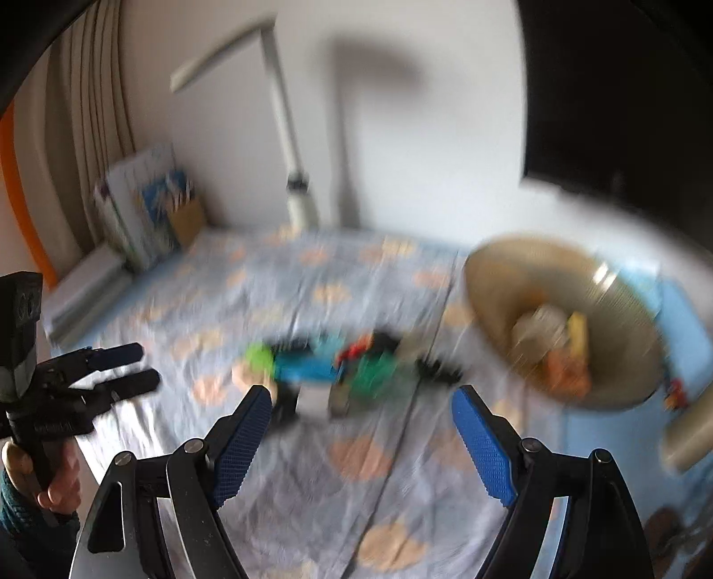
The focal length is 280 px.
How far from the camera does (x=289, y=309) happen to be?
365 mm

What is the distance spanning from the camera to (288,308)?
0.367 metres

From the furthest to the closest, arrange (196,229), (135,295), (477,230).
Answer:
(196,229)
(135,295)
(477,230)

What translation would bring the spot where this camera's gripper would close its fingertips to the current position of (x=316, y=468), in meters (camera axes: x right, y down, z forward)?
(-0.037, 0.094, 0.076)

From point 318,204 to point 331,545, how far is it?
525 millimetres

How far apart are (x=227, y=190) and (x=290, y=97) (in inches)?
11.31

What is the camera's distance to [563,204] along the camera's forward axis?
0.309m

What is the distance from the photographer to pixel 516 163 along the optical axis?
12.13 inches

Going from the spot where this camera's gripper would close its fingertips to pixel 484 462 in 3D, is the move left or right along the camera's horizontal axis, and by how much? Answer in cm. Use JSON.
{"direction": "right", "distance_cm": 4.0}

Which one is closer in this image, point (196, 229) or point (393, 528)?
point (393, 528)

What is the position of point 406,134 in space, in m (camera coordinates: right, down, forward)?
(0.073, -0.277, 0.350)

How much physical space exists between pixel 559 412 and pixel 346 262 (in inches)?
13.87

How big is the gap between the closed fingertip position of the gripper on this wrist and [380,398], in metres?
0.130

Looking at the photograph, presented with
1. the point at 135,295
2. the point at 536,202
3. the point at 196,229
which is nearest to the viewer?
the point at 536,202

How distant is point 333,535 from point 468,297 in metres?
0.237

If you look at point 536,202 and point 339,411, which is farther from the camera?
point 536,202

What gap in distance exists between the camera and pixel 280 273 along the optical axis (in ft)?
1.335

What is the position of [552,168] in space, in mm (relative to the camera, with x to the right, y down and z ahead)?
(216, -164, 218)

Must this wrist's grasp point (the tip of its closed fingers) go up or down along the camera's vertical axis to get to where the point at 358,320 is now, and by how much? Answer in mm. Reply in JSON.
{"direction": "up", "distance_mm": 30}

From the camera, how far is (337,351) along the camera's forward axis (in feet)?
0.907

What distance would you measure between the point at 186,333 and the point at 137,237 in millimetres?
413

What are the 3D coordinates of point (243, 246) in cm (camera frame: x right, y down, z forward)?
(-23.1, -13.8, 50.3)

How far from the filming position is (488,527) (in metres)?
0.146

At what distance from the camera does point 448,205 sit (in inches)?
15.88

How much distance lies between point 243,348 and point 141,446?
18.8 cm

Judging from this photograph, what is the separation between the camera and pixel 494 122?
0.282 m

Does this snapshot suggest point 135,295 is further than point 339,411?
Yes
